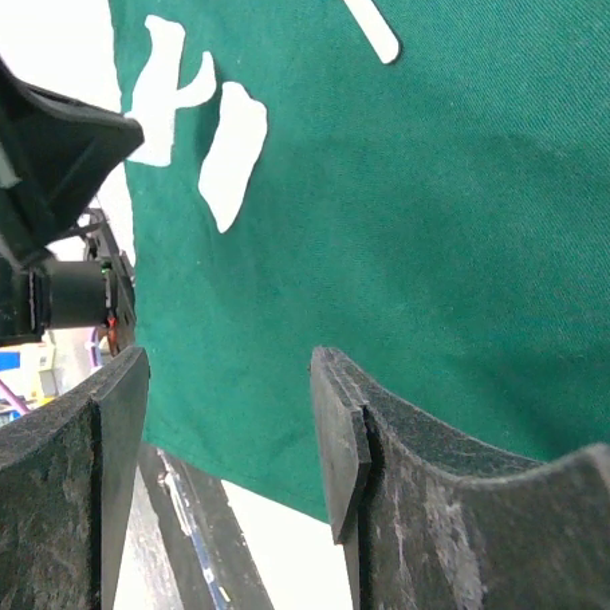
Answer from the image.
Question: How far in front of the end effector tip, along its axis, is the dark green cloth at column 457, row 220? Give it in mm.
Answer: 42 millimeters.

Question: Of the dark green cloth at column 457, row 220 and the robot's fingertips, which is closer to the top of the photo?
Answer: The dark green cloth at column 457, row 220.

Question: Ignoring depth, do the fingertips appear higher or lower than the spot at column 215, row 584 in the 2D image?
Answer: Higher.

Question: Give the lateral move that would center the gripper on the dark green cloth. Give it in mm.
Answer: Right: 72 millimeters.

